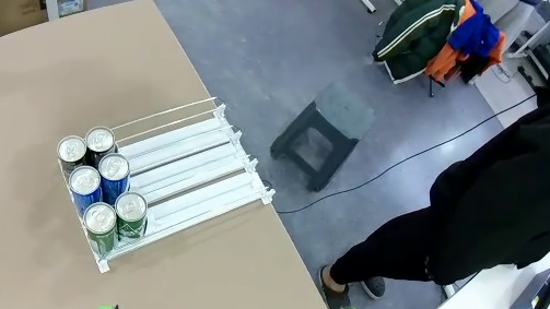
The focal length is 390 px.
- open gripper how much for the green can seen at [101, 215]? Report lengths in centimeters.
= 4.7
- From the white rack seen at [192, 170], how far is the green can seen at [101, 215]? Report lengths in centimeters.
= 26.7
